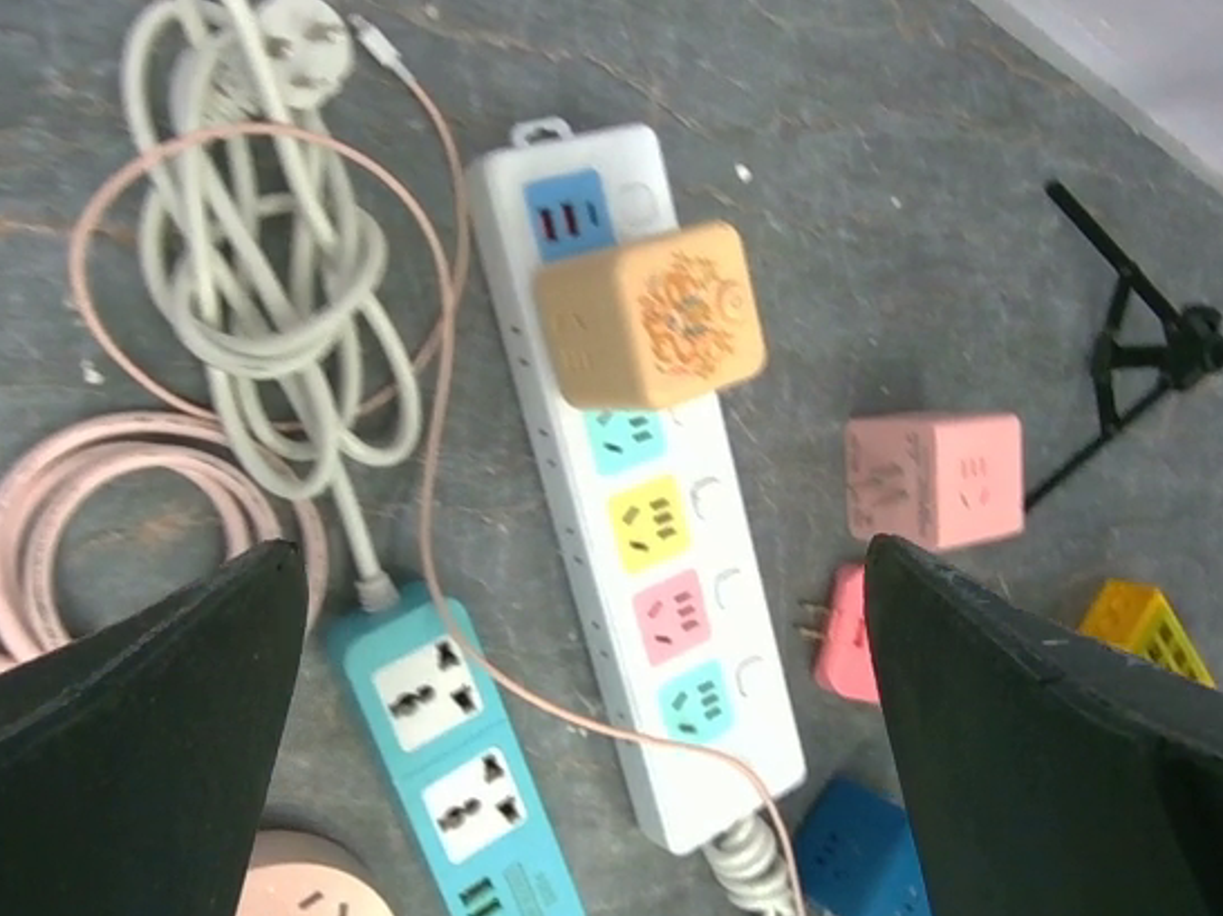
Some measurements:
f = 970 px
Cutting away the image from the top down, is the teal power strip gone before the yellow plug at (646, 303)?
no

As the camera sees it, on which side, right or left, is the yellow plug free to be touched without a sideways swipe also catching the teal power strip?
right

Were the wrist camera rolled upside down about its lens axis, would the yellow plug show up to the right or left of the teal power strip?
left

If your eyes travel up the frame, which of the teal power strip or the yellow plug is the final one they meet?
the yellow plug

